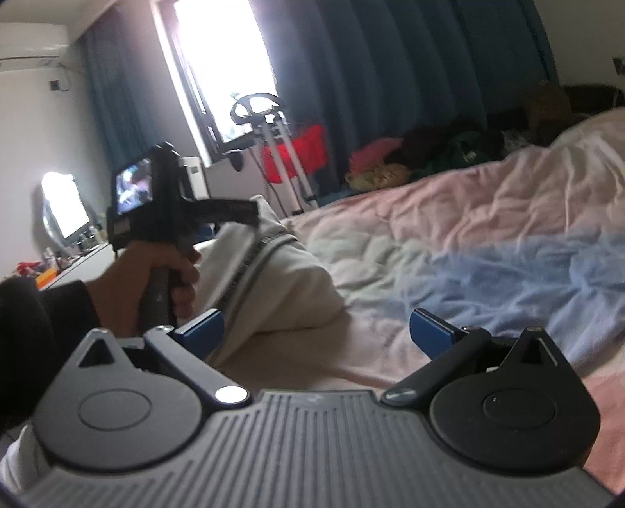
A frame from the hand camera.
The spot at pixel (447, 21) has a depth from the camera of 1015 millimetres.
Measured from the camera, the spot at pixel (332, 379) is 236 millimetres away.
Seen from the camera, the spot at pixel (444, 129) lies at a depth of 1132 millimetres.
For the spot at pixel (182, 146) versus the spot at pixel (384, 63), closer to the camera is the spot at pixel (384, 63).
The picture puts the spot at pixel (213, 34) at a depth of 1409 millimetres.
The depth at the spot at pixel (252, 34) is 1372 millimetres.
